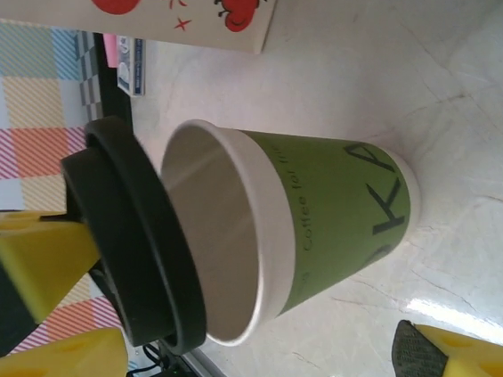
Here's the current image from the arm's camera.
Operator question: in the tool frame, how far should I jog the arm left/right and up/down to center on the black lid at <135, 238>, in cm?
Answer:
Left 3.5 centimetres and up 2.4 centimetres
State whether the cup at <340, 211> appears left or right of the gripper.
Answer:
Right
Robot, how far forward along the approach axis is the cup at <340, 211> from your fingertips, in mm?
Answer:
51 millimetres
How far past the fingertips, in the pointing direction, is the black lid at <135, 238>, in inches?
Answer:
0.6 inches
